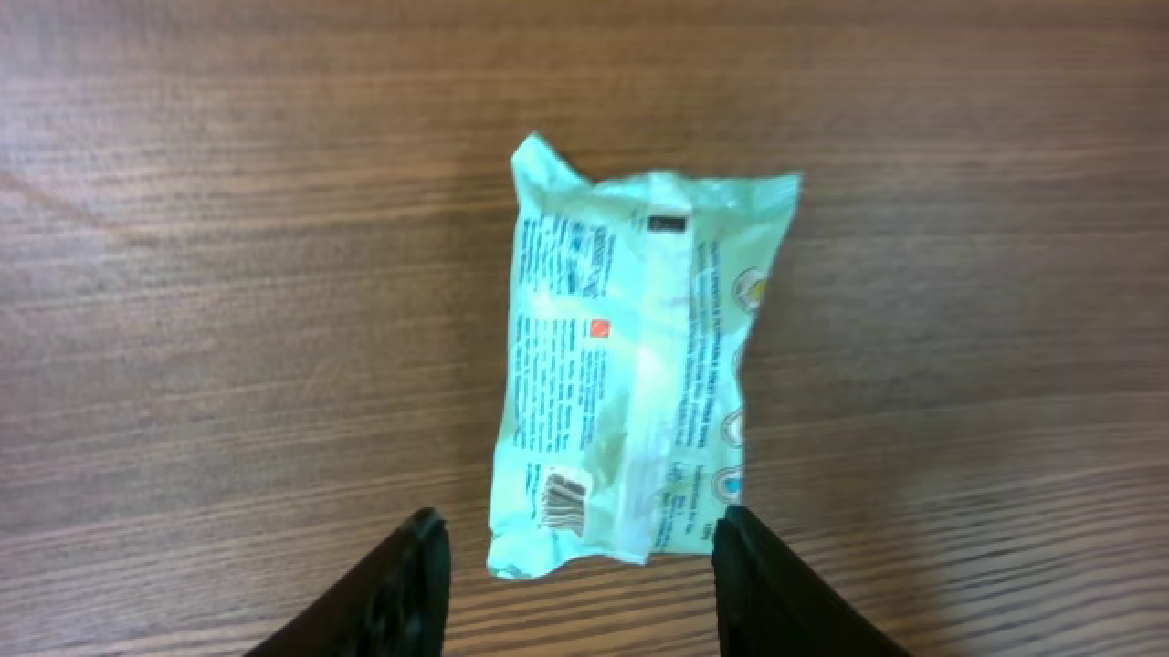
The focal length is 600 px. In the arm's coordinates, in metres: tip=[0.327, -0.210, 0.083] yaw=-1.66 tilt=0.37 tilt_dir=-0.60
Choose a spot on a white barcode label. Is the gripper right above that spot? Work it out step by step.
White barcode label: pixel (567, 480)
Going straight down, the gripper lands at: (541, 436)
Gap right in the picture ≈ 0.007 m
Gap up in the picture ≈ -0.010 m
Picture right, in the arm's axes = (cos(yaw), sin(yaw)) = (cos(-1.66), sin(-1.66)) = (-0.089, -0.996)
Picture up, in the arm's axes = (-sin(yaw), cos(yaw)) = (0.996, -0.089)
Move = gap right * picture right + gap up * picture up = 0.007 * (-0.089, -0.996) + (-0.010) * (0.996, -0.089) = (-0.011, -0.006) m
Goal = tip + move = (0.327, -0.210) + (-0.011, -0.006) = (0.316, -0.216) m
Length of the move = sqrt((-0.011)^2 + (-0.006)^2) = 0.013 m
Lined up (within 0.02 m)? 0.013 < 0.02, so yes
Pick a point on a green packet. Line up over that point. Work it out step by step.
Green packet: pixel (647, 247)
Going straight down, the gripper lands at: (541, 436)
Gap right in the picture ≈ 0.026 m
Gap up in the picture ≈ 0.047 m
Picture right, in the arm's axes = (cos(yaw), sin(yaw)) = (cos(-1.66), sin(-1.66)) = (-0.089, -0.996)
Picture up, in the arm's axes = (-sin(yaw), cos(yaw)) = (0.996, -0.089)
Move = gap right * picture right + gap up * picture up = 0.026 * (-0.089, -0.996) + 0.047 * (0.996, -0.089) = (0.044, -0.030) m
Goal = tip + move = (0.327, -0.210) + (0.044, -0.030) = (0.371, -0.240) m
Length of the move = sqrt(0.044^2 + (-0.030)^2) = 0.053 m
Lined up already (within 0.02 m)? 0.053 >= 0.02, so no
